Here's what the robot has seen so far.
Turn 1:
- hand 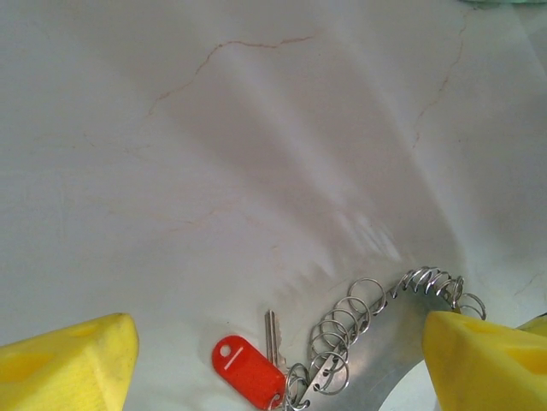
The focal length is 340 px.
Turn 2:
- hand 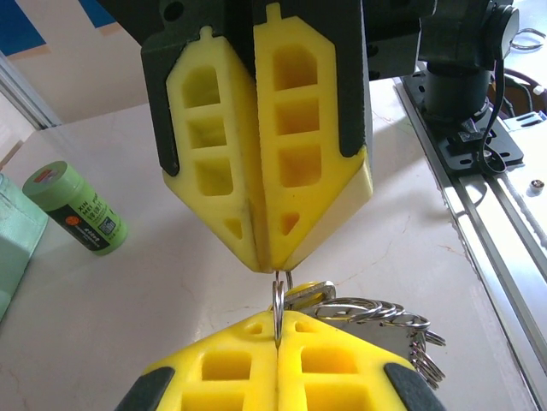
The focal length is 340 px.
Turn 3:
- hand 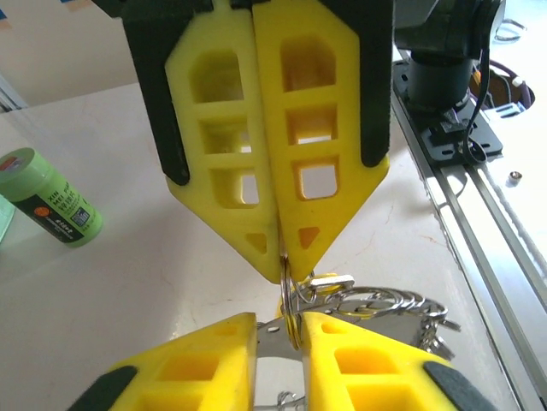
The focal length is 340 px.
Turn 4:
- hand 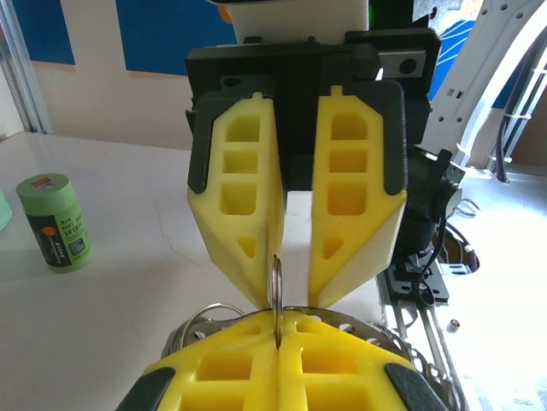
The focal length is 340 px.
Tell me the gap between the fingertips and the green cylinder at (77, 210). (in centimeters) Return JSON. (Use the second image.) {"value_cm": 32.7}
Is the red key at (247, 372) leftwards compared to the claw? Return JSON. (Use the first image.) {"value": true}
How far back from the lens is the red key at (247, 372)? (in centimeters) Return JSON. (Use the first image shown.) {"value_cm": 18.2}
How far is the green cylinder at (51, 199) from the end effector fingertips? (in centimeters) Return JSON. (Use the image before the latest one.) {"value_cm": 32.4}
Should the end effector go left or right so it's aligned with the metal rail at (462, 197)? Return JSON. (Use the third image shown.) {"value": "right"}
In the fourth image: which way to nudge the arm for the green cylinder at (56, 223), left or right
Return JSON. {"value": "left"}
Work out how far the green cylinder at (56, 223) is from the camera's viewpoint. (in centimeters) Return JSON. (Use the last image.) {"value_cm": 35.5}
